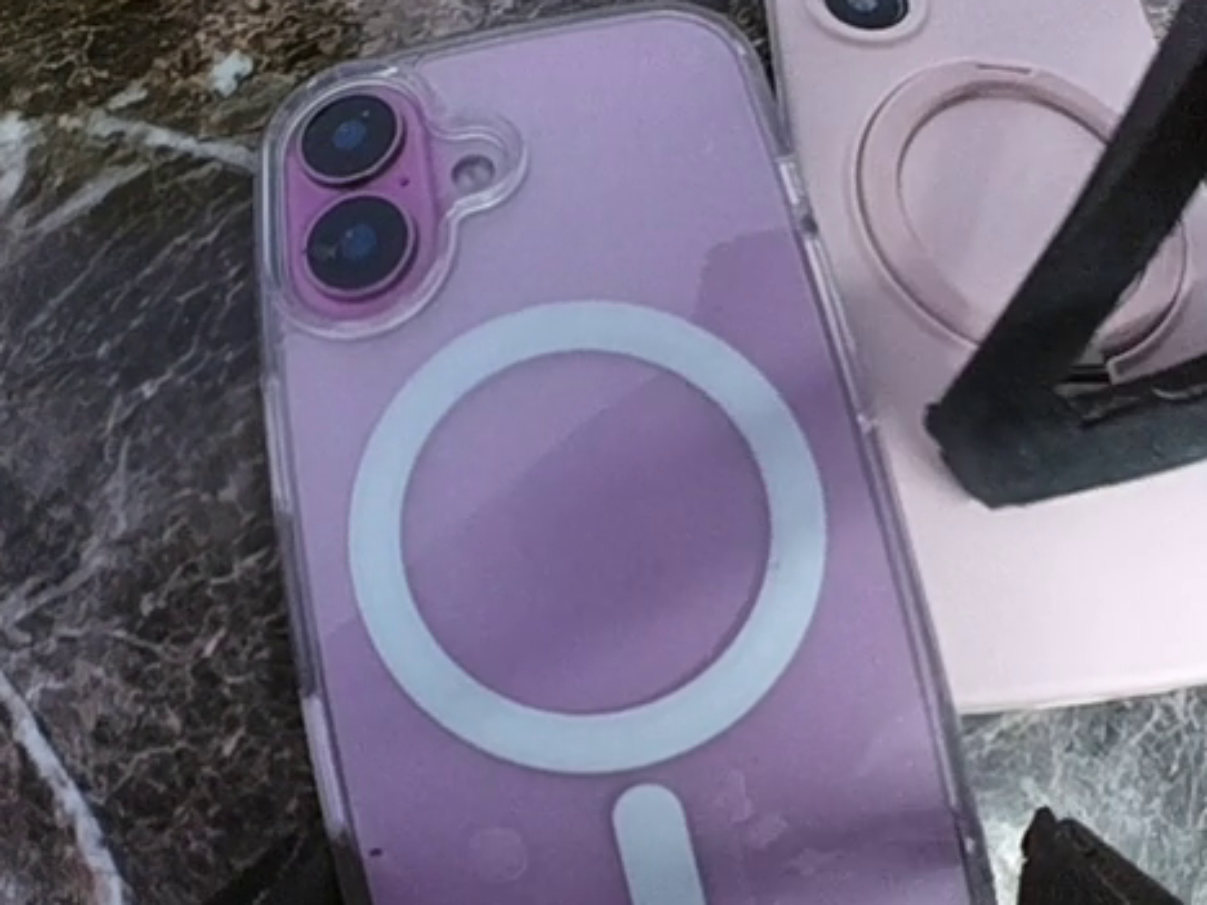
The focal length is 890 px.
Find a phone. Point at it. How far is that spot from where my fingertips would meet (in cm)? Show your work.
Where the fingertips would meet: at (686, 887), depth ≈ 9.2 cm
Phone: at (630, 723), depth ≈ 9.4 cm
Forward = object depth - fingertip depth = 9.4 - 9.2 = 0.2 cm
Right of the fingertips ≈ -0.6 cm
Down from the fingertips ≈ -2.0 cm
Distance = sqrt(forward^2 + right^2 + down^2) = sqrt(0.2^2 + (-0.6)^2 + (-2.0)^2) = 2.1 cm
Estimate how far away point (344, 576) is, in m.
0.097
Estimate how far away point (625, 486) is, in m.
0.103
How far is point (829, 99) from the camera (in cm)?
12.8
